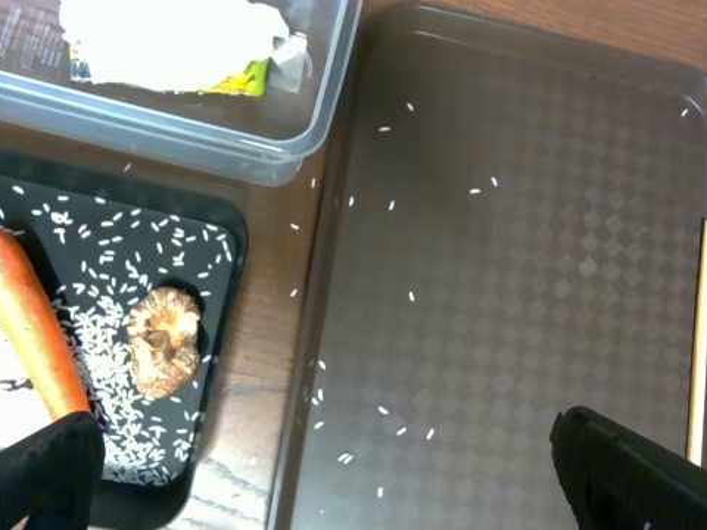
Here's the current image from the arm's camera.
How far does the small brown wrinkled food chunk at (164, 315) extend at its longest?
Around 0.063 m long.
